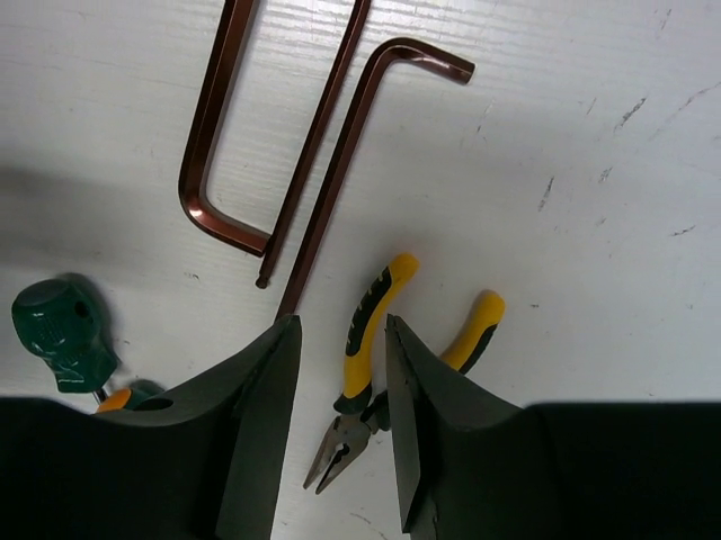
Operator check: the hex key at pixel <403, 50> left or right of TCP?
right
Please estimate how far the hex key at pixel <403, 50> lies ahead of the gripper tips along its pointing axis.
~96 mm
